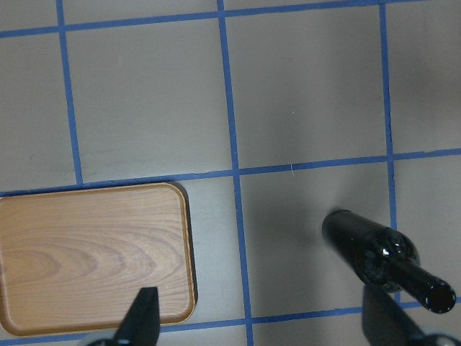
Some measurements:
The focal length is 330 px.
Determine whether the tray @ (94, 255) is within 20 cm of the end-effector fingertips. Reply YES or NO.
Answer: NO
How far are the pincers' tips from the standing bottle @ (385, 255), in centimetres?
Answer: about 24.7 cm
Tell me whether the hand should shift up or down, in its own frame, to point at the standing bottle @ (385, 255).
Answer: down
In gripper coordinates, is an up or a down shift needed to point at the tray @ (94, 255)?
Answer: down
